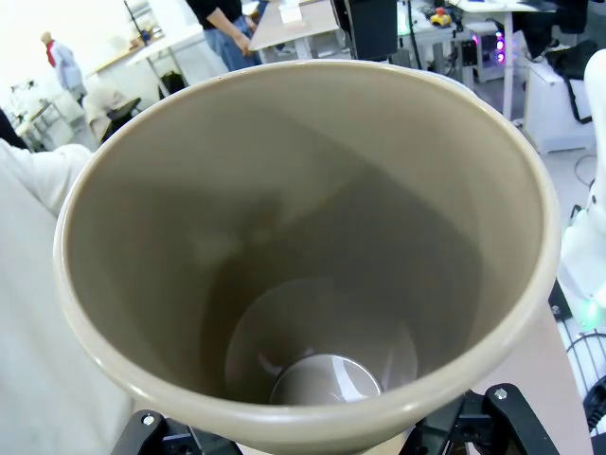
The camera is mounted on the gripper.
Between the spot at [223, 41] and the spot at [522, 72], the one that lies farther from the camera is the spot at [522, 72].
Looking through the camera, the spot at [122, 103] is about 10.6 ft away.
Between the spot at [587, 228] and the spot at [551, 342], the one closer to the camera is the spot at [551, 342].
